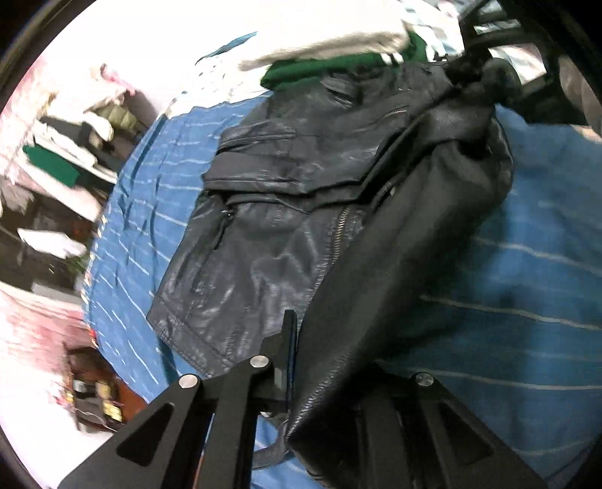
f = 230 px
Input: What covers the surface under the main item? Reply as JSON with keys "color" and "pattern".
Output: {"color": "blue", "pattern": "white stripes"}
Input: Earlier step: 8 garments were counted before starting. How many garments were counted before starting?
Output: 8 garments were counted before starting.
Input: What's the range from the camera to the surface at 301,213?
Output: 250 mm
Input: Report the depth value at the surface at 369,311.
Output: 65 mm
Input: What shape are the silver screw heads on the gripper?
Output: Round
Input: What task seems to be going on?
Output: Folding a black jacket
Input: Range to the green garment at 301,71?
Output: 332 mm
